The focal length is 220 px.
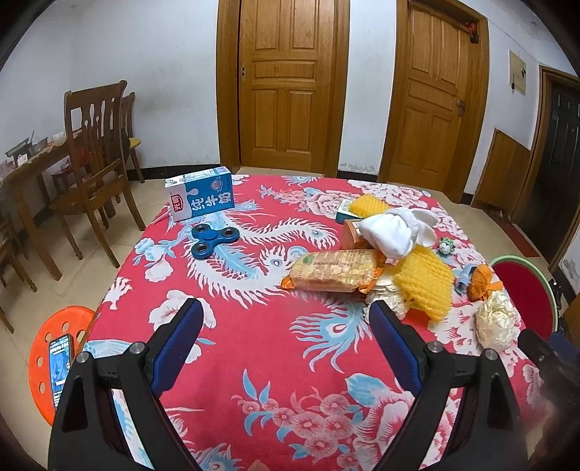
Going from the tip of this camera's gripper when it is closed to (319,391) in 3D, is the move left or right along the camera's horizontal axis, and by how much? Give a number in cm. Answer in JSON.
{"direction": "right", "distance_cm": 2.6}

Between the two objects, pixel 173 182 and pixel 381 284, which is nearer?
pixel 381 284

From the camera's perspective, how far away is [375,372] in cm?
15.8

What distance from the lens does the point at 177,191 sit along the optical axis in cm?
30.6

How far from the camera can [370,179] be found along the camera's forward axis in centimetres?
175.7

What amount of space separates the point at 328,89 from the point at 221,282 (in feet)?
5.825

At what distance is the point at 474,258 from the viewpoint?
0.276 m

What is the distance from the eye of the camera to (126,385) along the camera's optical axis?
0.045 metres

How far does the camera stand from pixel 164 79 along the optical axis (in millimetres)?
1304

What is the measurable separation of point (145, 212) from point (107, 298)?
5.030ft

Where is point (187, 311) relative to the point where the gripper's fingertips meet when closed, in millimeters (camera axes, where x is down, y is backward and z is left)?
(0, 35, 47)

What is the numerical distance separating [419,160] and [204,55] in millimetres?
2103

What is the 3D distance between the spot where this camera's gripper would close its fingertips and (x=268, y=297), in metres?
0.100

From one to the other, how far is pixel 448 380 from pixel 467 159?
2326mm

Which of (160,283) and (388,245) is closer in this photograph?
(388,245)

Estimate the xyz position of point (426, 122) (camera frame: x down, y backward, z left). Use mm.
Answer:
(-1072, -1535, -1278)

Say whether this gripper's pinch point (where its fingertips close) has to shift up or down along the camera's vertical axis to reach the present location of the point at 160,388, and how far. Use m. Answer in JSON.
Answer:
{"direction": "down", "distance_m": 0.017}

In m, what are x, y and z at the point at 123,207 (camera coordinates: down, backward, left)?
(-0.280, -1.515, 1.398)

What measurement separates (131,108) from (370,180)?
2288 mm

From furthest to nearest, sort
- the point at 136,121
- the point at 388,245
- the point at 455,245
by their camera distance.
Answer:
the point at 136,121 > the point at 455,245 > the point at 388,245

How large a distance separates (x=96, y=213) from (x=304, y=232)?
6.452ft

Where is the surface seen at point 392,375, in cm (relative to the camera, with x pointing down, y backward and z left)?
(12.0, -15.3, -9.3)

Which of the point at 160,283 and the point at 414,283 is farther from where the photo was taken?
the point at 160,283

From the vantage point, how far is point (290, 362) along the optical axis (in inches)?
6.68

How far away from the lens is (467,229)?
1.380 m

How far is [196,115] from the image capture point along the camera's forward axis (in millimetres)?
1527

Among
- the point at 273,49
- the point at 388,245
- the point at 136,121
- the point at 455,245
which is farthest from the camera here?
the point at 136,121
